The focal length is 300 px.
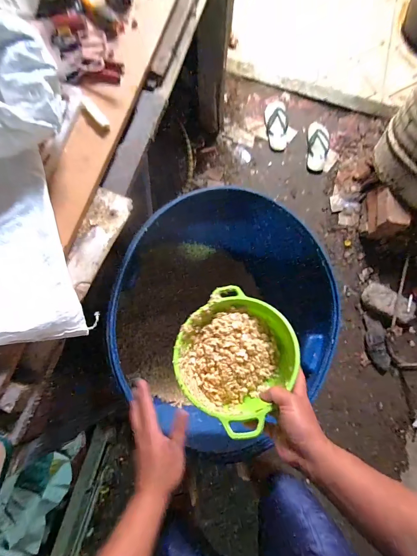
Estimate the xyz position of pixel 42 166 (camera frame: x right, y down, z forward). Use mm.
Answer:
(-281, -188, 513)

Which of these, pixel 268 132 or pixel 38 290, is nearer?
pixel 38 290

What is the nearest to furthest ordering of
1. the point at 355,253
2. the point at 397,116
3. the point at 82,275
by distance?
the point at 82,275
the point at 397,116
the point at 355,253

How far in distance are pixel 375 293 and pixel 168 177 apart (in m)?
1.010

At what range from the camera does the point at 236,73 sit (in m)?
1.574

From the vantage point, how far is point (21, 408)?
46.6cm

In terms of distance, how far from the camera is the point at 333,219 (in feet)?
4.753

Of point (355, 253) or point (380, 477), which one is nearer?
point (380, 477)

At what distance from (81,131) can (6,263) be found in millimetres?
273

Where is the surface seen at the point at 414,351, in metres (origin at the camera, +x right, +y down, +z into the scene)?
(0.904, 0.321, 1.330)

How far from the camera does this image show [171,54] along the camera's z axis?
2.145 feet

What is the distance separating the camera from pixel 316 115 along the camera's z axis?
1613 millimetres

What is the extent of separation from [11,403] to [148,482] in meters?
0.231

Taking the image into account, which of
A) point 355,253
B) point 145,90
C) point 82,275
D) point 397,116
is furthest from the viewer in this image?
point 355,253

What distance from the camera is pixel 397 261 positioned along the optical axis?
4.202 feet

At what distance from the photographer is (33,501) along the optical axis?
81.1 cm

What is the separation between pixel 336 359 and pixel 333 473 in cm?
100.3

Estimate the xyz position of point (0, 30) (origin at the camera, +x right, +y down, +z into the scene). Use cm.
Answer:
(-27.9, -33.2, 40.6)

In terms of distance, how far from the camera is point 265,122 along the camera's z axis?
152.0 cm

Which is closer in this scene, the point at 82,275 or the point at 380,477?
the point at 380,477

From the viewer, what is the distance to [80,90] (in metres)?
0.569

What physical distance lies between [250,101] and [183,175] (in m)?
0.764

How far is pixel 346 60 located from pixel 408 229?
1323mm
